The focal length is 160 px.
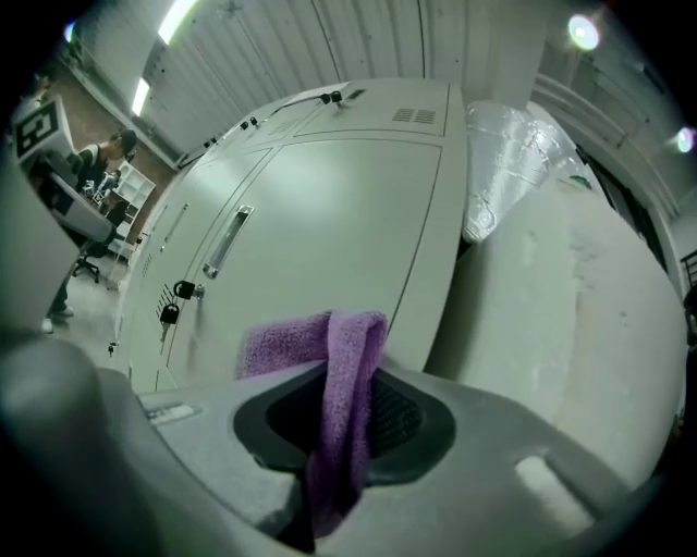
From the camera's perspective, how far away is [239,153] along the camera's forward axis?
0.989ft

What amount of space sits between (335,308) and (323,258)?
4.6 cm

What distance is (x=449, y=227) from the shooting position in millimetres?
124

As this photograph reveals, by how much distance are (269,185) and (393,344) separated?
0.250 meters

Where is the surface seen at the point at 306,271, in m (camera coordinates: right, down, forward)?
(-0.037, -0.007, 0.143)

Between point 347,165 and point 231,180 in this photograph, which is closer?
point 347,165

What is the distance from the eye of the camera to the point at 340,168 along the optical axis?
0.179 meters

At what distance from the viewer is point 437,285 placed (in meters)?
0.113

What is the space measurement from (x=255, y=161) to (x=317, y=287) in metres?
0.301

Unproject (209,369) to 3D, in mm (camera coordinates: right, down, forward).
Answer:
(-154, 100, 136)

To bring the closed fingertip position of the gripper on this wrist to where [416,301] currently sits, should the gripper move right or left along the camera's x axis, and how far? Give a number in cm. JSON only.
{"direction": "right", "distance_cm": 5.6}

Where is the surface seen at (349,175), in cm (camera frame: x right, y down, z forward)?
(0.0, -11.9, 17.0)

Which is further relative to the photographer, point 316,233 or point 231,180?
point 231,180

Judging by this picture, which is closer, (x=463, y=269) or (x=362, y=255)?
(x=362, y=255)

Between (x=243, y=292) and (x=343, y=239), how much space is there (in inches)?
4.56

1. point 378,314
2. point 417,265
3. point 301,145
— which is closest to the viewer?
point 378,314

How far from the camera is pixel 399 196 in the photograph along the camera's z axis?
0.145 m

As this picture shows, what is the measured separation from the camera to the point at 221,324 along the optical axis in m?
0.149

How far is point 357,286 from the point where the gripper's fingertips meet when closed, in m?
0.054

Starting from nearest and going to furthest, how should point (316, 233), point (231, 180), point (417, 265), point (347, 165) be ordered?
point (417, 265) < point (316, 233) < point (347, 165) < point (231, 180)

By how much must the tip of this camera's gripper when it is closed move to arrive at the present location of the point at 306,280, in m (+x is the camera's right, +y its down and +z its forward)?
(-0.030, -0.052, 0.033)

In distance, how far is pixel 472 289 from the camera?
15.0 centimetres

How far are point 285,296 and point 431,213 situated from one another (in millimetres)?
149

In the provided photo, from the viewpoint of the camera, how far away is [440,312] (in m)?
0.107

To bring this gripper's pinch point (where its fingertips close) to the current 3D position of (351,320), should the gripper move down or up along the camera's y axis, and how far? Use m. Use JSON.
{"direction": "up", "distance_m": 0.030}

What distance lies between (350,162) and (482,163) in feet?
0.814

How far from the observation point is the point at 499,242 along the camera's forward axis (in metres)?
0.123
